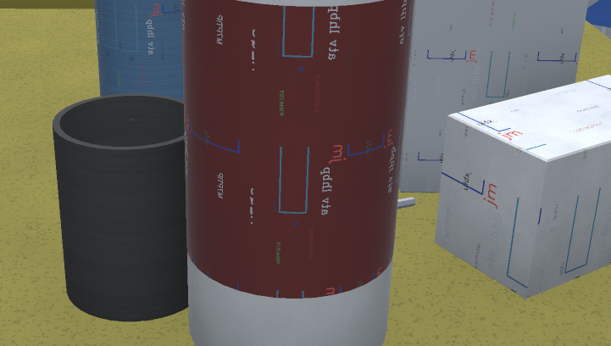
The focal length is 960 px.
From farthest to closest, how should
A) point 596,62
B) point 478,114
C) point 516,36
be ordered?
point 596,62
point 516,36
point 478,114

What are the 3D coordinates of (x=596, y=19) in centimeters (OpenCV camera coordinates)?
(68.3, -36.1, 225.8)

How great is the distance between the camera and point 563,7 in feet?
1.662

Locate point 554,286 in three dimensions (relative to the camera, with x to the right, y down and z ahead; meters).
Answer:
(0.119, 0.054, 0.459)

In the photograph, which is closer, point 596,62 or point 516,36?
point 516,36

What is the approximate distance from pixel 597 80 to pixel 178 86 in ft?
0.778

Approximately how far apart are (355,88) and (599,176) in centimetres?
16.4

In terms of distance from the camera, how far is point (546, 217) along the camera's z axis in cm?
43.4

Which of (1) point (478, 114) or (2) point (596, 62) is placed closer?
(1) point (478, 114)

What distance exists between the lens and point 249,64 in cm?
33.3

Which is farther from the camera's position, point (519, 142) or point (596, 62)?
point (596, 62)

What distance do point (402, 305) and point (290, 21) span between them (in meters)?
0.170

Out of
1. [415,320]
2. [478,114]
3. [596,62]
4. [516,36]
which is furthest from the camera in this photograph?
[596,62]

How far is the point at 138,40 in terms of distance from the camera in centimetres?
54.6

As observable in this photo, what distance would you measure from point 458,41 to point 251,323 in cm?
21.3

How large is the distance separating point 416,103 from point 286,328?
193 mm

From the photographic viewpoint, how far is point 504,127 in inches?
17.81

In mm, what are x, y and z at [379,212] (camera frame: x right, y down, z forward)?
(29, 15, 372)

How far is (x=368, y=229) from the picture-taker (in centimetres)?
37.0

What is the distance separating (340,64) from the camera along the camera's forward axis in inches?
13.10

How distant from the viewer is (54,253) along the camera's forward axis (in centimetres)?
47.3

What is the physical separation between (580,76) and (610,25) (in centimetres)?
160.1

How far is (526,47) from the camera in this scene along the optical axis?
515mm
